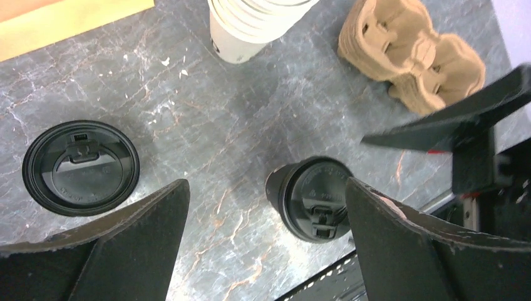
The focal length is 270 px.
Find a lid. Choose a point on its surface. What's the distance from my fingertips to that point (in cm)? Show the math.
Where the fingertips would meet: pixel (266, 185), depth ≈ 14.9 cm
Lid: pixel (82, 163), depth ≈ 26.4 cm
Forward = object depth − fingertip depth = 26.4 − 14.9 = 11.5 cm
Right of the fingertips ≈ -18.2 cm
Down from the fingertips ≈ -0.7 cm
Straight-line distance = √(forward² + right² + down²) = √(11.5² + (-18.2)² + (-0.7)²) = 21.5 cm
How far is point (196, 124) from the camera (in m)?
0.349
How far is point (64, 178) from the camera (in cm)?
25.7
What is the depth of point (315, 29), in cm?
40.0
